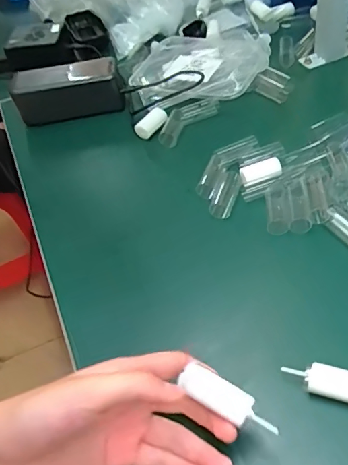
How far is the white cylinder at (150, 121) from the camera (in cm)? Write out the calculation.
Edges: (138, 136), (164, 110)
Real span ~ 4.5 cm
Span in the image = sqrt((164 - 138)**2 + (136 - 110)**2) = 37 px
Focal length ~ 450 px
Distance = focal length * real span / span in the image = 450 * 4.5 / 37 = 54.7 cm
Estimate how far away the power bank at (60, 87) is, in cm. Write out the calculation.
Edges: (13, 101), (123, 81)
Real span ~ 14.3 cm
Span in the image = sqrt((123 - 13)**2 + (101 - 81)**2) = 112 px
Distance = focal length * real span / span in the image = 450 * 14.3 / 112 = 57.5 cm
